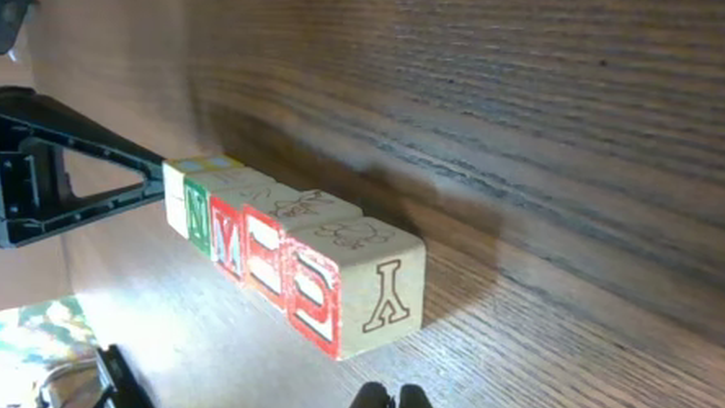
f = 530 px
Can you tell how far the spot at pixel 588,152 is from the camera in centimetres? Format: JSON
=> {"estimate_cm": 11.0}
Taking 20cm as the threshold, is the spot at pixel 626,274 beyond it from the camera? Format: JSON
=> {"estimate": false}
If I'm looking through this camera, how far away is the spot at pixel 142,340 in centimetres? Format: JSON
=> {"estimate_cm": 50.5}
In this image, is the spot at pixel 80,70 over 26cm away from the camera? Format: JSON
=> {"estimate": true}
